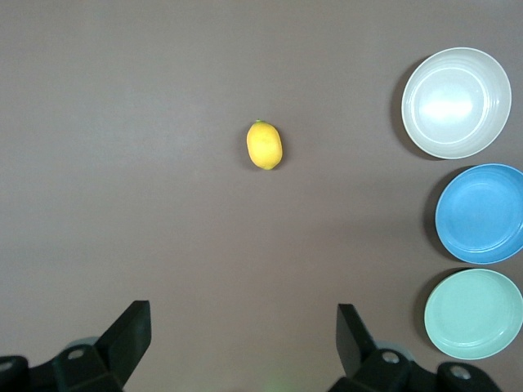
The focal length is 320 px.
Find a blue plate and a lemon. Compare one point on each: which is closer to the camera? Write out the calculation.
Blue plate: at (480, 206), depth ≈ 61.7 cm
Lemon: at (264, 143), depth ≈ 55.5 cm
Depths: 55.5 < 61.7
Answer: lemon
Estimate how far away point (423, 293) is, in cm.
65.5
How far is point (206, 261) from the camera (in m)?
0.656
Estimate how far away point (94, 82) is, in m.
0.606
